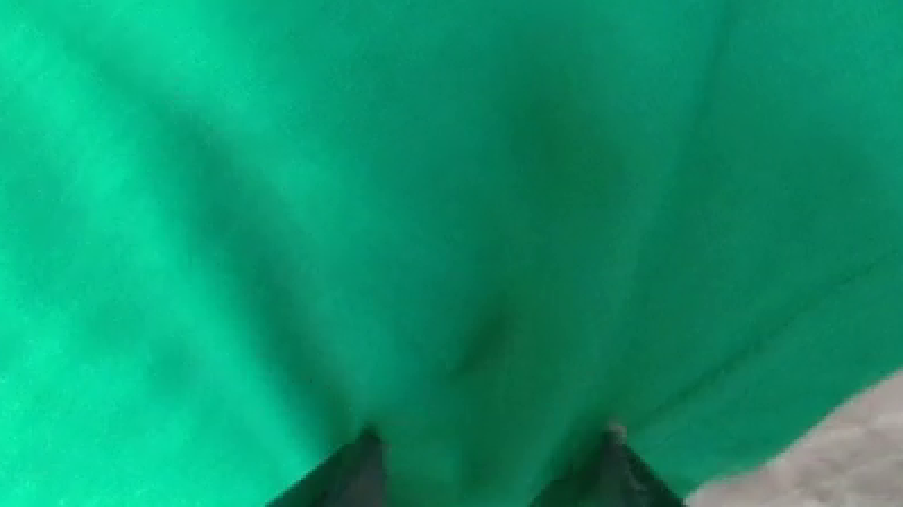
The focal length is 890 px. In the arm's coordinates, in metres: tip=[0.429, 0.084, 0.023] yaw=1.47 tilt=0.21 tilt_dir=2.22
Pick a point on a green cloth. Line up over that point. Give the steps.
Green cloth: pixel (220, 139)
Spot straight below the gripper: (486, 459)
Gap right in the image: about -0.031 m
Gap up in the image: about 0.060 m
Image right, in the arm's axes = (cos(yaw), sin(yaw)) = (cos(1.47), sin(1.47)) = (0.101, 0.995)
Image up, in the arm's axes = (-sin(yaw), cos(yaw)) = (-0.995, 0.101)
Move = gap right * image right + gap up * image up = -0.031 * (0.101, 0.995) + 0.060 * (-0.995, 0.101) = (-0.063, -0.025) m
Goal = tip + move = (0.429, 0.084) + (-0.063, -0.025) = (0.366, 0.059) m
Distance to move = sqrt((-0.063)^2 + (-0.025)^2) = 0.068 m
Lined up to begin with (within 0.02 m)? 0.068 >= 0.02, so no
